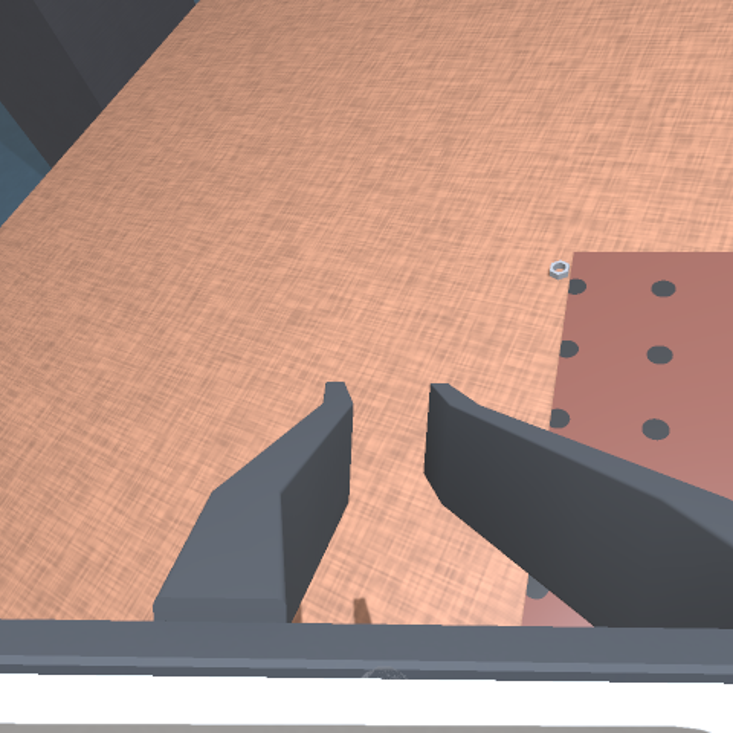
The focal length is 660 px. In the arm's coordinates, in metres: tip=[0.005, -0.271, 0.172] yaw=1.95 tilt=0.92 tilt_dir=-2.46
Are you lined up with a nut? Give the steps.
Nut: pixel (559, 266)
Where the gripper would land, going straight down: (473, 630)
Gap right in the picture ≈ 0.080 m
Gap up in the picture ≈ 0.196 m
Picture right, in the arm's axes = (cos(yaw), sin(yaw)) = (cos(1.95), sin(1.95)) = (-0.370, 0.929)
Picture up, in the arm's axes = (-sin(yaw), cos(yaw)) = (-0.929, -0.370)
Move = gap right × picture right + gap up × picture up = 0.080 × (-0.370, 0.929) + 0.196 × (-0.929, -0.370) = (-0.212, 0.002) m
Target = tip + move = (0.005, -0.271) + (-0.212, 0.002) = (-0.207, -0.269) m
Length of the move = √((-0.212)² + 0.002²) = 0.212 m
Lined up (within 0.02 m)? 0.212 ≥ 0.02, so no
